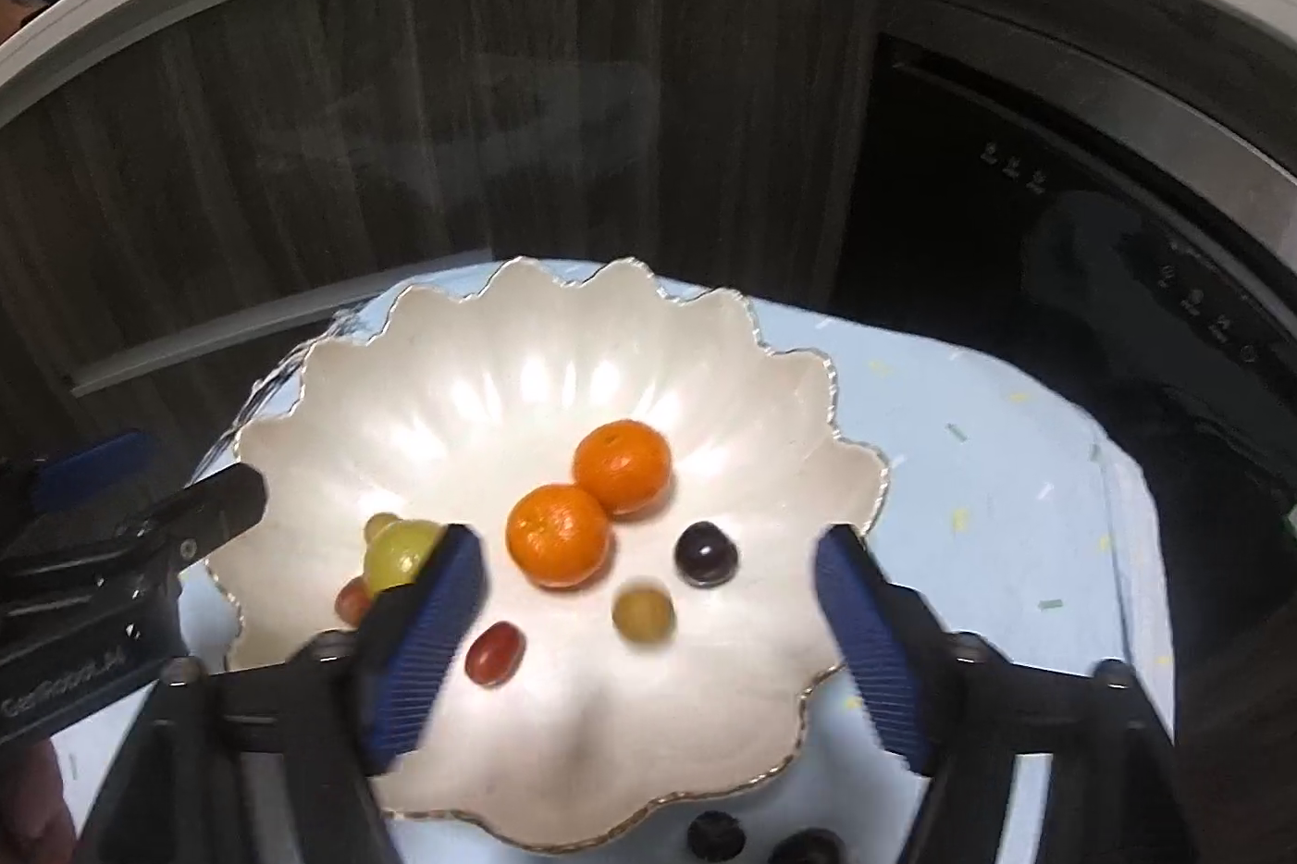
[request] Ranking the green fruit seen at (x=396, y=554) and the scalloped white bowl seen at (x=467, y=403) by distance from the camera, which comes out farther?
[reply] scalloped white bowl
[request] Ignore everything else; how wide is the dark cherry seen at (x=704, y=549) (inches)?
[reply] 1.1
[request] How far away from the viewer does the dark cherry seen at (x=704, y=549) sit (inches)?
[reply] 9.2
